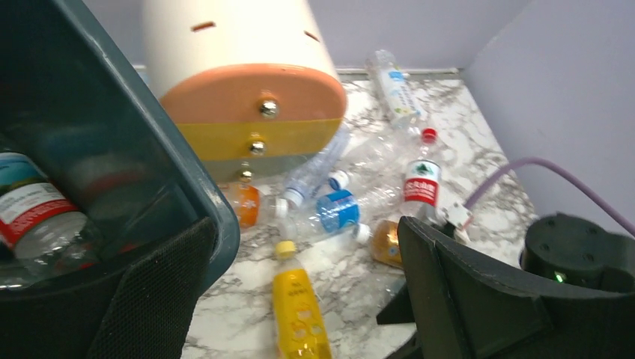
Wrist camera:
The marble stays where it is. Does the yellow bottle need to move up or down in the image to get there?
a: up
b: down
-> a
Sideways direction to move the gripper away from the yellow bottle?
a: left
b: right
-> b
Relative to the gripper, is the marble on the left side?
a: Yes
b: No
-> b
